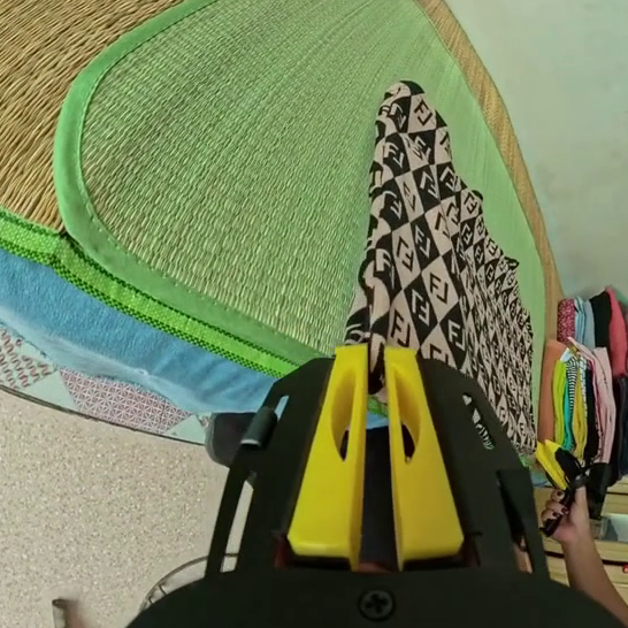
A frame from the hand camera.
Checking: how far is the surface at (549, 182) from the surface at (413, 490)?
1560 millimeters.
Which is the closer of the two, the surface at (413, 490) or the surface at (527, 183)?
The surface at (413, 490).
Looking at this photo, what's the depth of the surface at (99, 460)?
610 millimeters.
